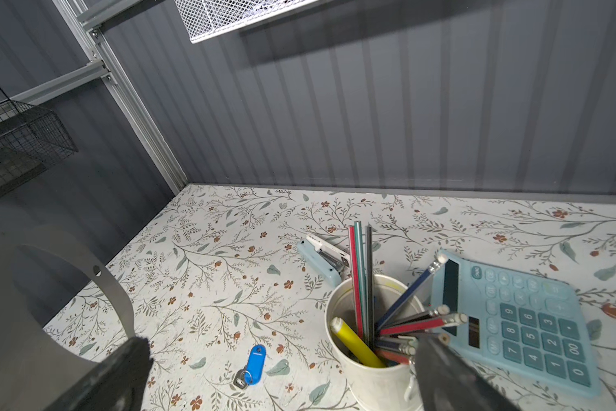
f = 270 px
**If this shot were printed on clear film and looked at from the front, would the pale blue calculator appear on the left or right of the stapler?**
Right

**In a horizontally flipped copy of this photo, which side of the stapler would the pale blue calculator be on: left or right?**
Left

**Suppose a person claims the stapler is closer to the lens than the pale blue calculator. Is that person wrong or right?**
Wrong

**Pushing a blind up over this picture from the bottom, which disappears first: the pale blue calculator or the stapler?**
The pale blue calculator

